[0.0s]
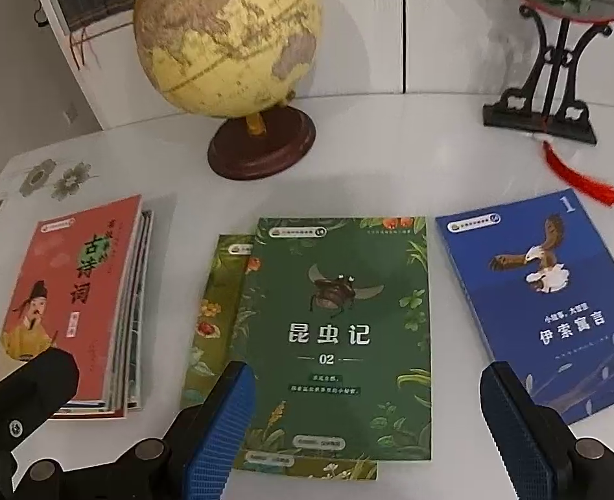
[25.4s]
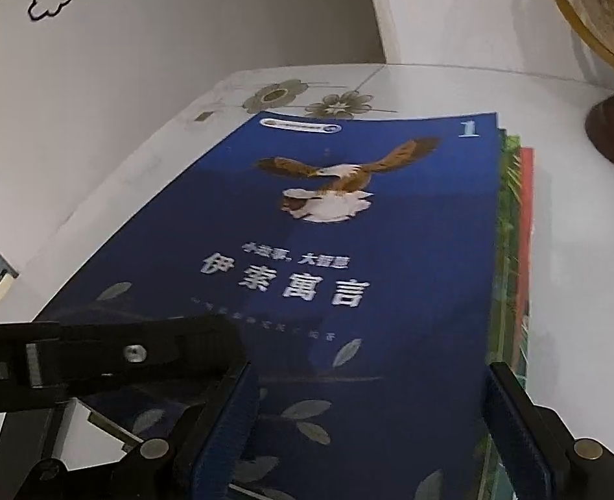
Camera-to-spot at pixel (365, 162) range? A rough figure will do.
about 206 millimeters
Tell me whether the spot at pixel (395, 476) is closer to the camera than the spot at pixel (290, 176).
yep
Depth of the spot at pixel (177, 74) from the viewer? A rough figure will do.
about 1412 millimeters
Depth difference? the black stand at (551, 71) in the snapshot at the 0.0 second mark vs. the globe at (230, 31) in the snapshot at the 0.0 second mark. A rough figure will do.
about 82 millimeters
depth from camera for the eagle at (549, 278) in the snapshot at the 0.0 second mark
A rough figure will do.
about 316 millimeters
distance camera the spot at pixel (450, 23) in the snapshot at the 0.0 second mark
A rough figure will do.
about 423 millimeters
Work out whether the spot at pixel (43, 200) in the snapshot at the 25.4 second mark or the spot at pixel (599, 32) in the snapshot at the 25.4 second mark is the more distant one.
the spot at pixel (43, 200) in the snapshot at the 25.4 second mark
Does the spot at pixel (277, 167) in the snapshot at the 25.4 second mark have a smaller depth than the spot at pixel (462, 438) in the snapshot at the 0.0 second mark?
yep
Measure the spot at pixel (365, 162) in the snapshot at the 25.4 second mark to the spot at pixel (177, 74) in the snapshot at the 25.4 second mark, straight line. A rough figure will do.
about 1474 millimeters
